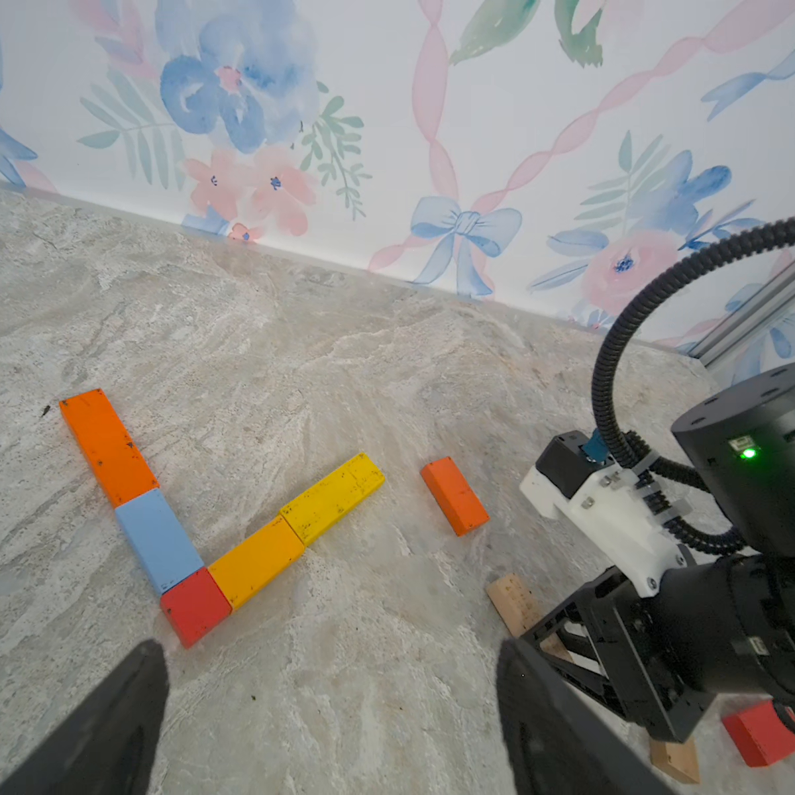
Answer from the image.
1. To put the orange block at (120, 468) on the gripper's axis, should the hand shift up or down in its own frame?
Down.
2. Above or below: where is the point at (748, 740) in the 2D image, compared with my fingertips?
Below.
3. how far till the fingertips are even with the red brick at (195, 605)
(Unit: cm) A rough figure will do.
About 12 cm.
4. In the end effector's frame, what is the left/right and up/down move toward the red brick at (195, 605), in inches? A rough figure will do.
Left: 3 in, down: 5 in.
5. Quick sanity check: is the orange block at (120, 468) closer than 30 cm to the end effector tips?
Yes.
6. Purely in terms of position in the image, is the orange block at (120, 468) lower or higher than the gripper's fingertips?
Higher.
